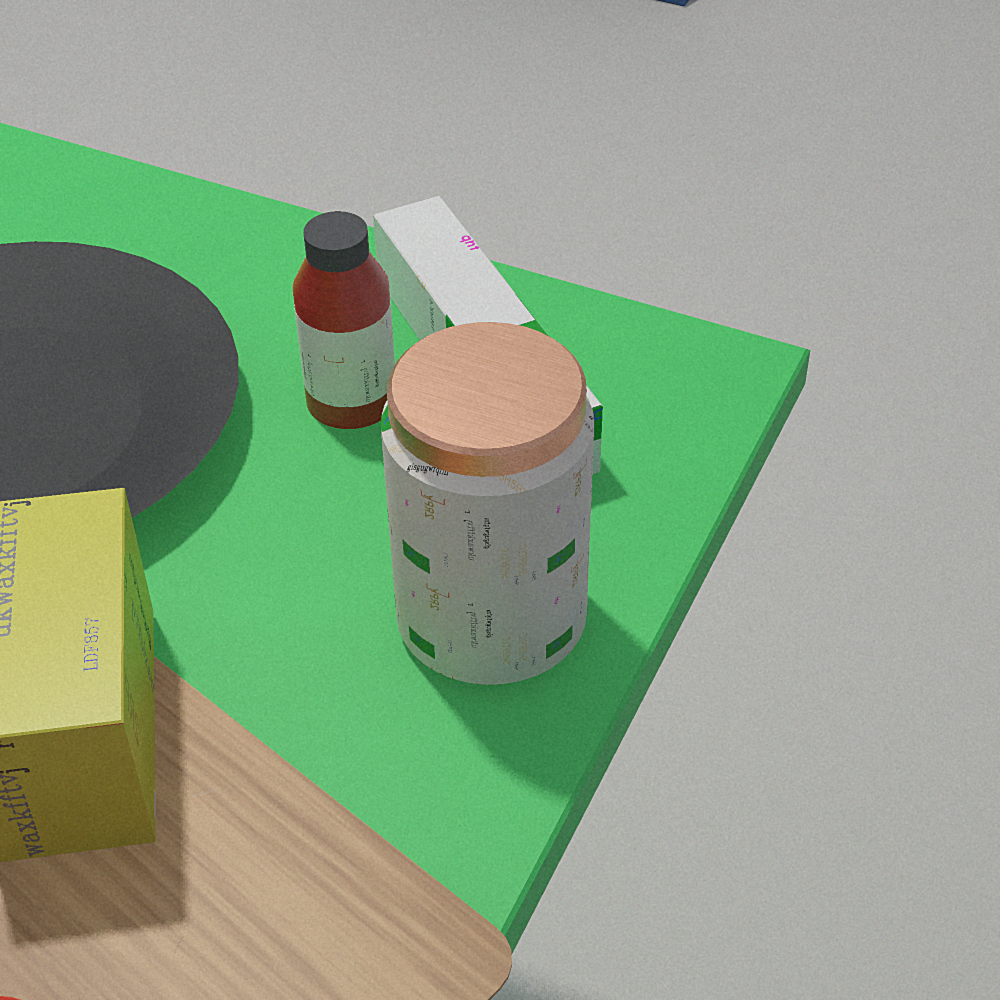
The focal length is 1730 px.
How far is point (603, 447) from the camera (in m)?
0.855
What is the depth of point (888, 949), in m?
1.378
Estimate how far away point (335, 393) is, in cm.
84.9
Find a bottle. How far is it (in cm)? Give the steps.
Position in the image: (343, 323)
Edge pixels: (332, 211), (356, 428)
Size in pixels = √((356 − 332)² + (428 − 211)²) = 218 px
Physical size ≈ 11.1 cm
Distance from the camera = focal length × physical size ÷ size in pixels = 1730 × 11.1 ÷ 218 = 88.1 cm
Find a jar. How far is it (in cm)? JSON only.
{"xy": [489, 500], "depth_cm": 66.3}
